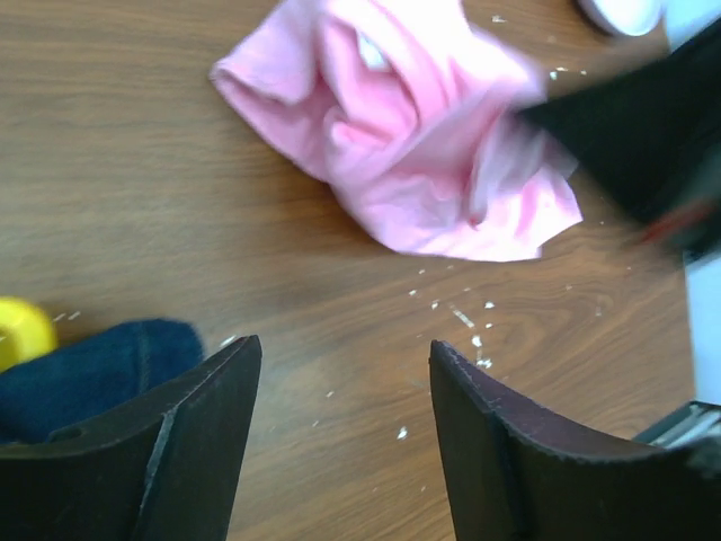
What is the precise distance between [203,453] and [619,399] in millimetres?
558

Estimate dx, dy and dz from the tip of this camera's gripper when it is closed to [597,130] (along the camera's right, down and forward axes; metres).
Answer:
(0.096, -0.079, 0.018)

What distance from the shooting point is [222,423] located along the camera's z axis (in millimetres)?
107

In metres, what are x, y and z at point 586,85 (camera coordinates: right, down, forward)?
(0.085, -0.073, 0.168)

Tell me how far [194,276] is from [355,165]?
122mm

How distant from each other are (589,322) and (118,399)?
471mm

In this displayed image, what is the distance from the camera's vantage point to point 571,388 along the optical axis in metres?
0.47

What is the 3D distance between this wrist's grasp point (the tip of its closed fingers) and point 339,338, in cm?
17.9

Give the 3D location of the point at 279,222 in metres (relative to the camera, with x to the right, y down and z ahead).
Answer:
(-0.060, -0.035, 0.302)

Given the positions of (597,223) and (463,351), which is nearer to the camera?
(463,351)

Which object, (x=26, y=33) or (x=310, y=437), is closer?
(x=26, y=33)

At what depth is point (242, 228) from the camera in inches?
11.38

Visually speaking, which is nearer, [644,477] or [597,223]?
[644,477]

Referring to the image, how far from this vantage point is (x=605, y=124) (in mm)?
164

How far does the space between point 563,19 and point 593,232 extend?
0.24 meters

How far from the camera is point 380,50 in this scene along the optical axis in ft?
0.82

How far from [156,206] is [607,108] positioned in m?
0.24

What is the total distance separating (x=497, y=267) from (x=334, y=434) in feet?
0.70

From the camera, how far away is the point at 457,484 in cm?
10.2

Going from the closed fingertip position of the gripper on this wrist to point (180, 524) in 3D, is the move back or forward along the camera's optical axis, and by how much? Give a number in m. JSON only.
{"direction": "back", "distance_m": 0.064}

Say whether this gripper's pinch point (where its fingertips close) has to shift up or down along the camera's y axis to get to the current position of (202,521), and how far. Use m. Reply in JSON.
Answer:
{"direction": "down", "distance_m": 0.029}

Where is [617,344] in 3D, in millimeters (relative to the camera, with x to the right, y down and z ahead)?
(300, 84, 523)

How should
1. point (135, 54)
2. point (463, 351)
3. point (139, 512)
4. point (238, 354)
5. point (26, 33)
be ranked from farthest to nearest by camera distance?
point (463, 351) > point (135, 54) > point (26, 33) > point (238, 354) > point (139, 512)

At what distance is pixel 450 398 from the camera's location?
0.366 ft

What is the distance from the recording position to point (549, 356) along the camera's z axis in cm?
45.5

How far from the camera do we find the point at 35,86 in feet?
0.76

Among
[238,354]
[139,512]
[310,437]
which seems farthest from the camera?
[310,437]
